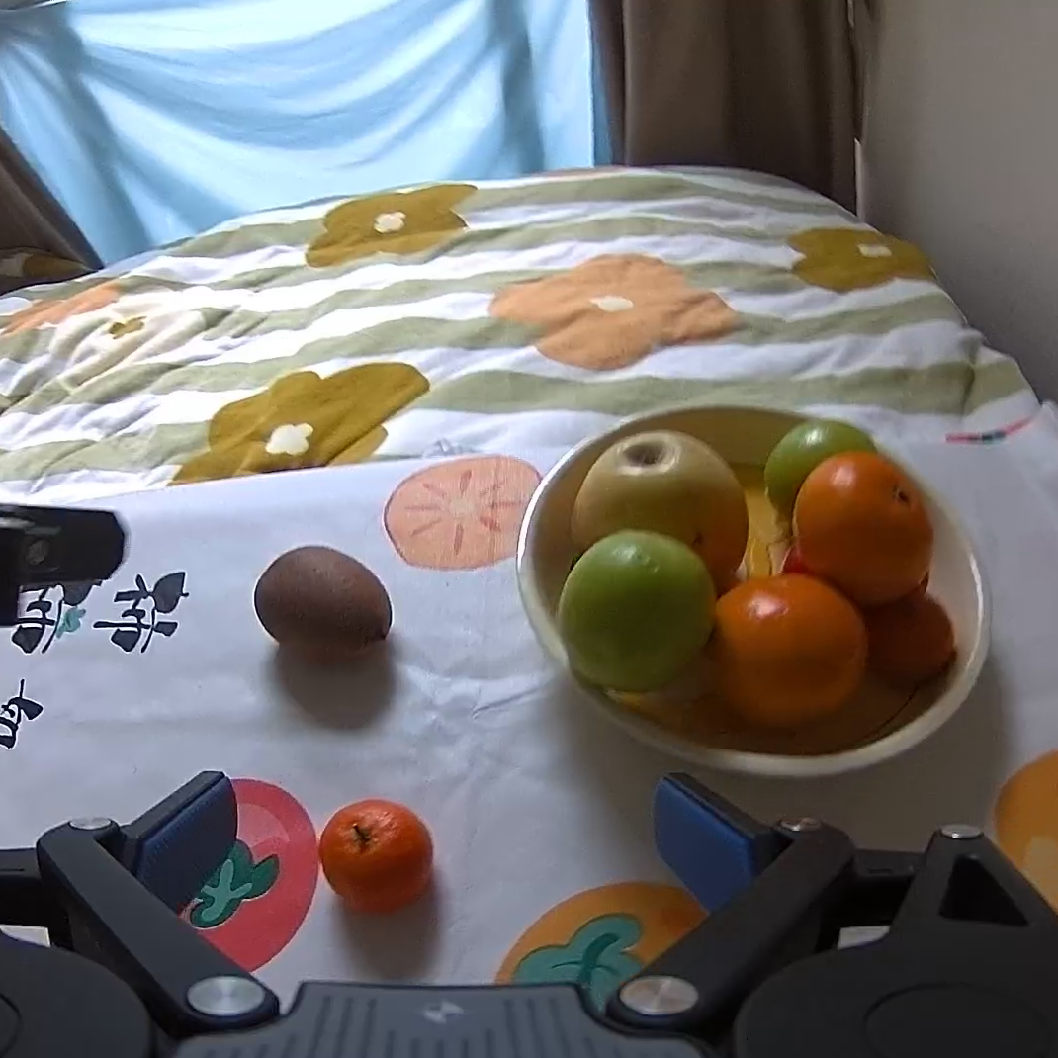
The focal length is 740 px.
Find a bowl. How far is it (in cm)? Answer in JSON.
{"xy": [956, 694], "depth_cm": 21.3}
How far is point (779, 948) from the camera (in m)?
0.066
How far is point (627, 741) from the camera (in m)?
0.267
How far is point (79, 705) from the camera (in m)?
0.324
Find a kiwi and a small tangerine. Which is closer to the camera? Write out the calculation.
Kiwi: at (321, 597), depth: about 30.0 cm
Small tangerine: at (377, 855), depth: about 22.8 cm
Compare the depths: 22.8 < 30.0
Closer: small tangerine
